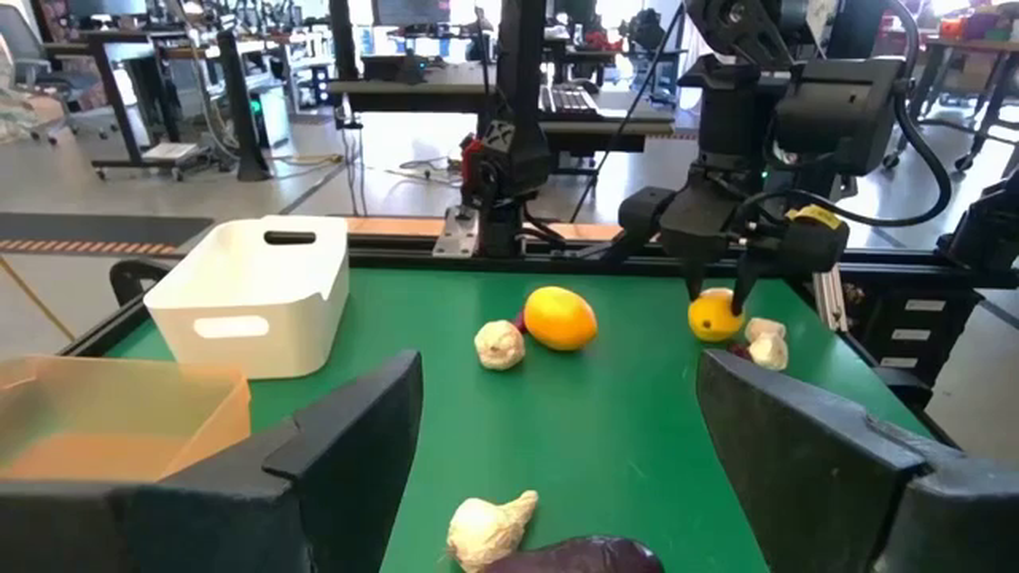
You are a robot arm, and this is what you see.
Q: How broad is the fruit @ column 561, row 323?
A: About 6.7 centimetres.
